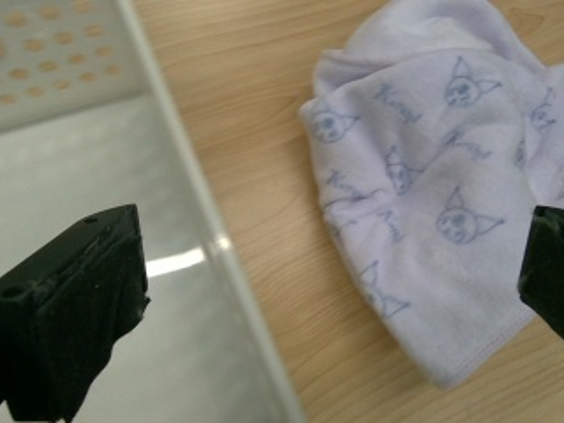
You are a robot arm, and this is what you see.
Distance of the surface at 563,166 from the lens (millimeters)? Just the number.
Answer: 231
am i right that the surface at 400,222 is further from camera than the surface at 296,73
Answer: no
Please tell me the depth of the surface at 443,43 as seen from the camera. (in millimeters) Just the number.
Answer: 216
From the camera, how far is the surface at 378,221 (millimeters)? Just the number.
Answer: 212
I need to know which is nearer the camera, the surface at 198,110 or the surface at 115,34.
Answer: surface at 115,34
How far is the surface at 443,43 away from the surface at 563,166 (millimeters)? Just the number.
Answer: 108
